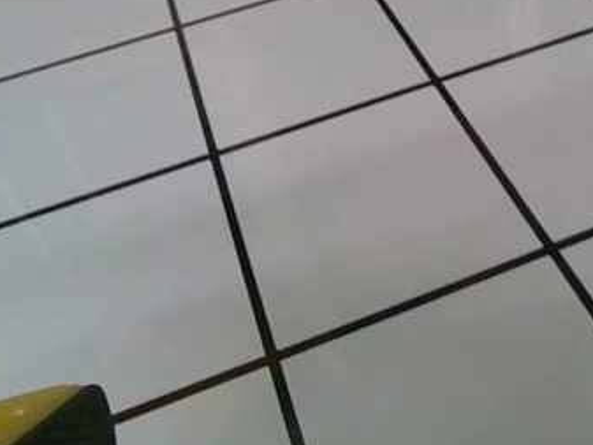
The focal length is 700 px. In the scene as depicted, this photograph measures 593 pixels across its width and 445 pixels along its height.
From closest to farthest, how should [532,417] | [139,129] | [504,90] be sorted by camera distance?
[532,417]
[504,90]
[139,129]

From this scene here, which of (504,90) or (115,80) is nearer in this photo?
(504,90)

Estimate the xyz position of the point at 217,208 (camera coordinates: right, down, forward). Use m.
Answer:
(-0.030, -0.006, 0.276)

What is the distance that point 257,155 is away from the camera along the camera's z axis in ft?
0.953

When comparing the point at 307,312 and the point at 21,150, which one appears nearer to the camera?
the point at 307,312

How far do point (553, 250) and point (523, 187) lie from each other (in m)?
0.031

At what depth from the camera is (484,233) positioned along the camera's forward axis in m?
0.243

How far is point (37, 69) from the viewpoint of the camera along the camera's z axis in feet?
1.178

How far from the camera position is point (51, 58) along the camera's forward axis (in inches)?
14.28

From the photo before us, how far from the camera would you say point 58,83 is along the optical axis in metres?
0.347

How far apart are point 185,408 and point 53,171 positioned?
132 millimetres

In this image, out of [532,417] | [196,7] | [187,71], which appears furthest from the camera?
[196,7]

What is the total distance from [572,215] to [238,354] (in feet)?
0.410

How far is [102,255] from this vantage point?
27.2 cm

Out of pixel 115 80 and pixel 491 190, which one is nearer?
pixel 491 190

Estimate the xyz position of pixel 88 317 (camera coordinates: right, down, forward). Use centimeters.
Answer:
(-7.0, 3.2, 25.5)

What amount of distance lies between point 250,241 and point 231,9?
6.19 inches

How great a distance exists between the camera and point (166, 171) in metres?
0.294

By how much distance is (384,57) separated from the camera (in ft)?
1.036

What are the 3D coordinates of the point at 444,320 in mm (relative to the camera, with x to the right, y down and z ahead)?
(48, 32, 224)

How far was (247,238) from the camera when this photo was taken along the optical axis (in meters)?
0.263

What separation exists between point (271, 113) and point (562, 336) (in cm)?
15.6

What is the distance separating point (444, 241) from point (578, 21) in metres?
0.144
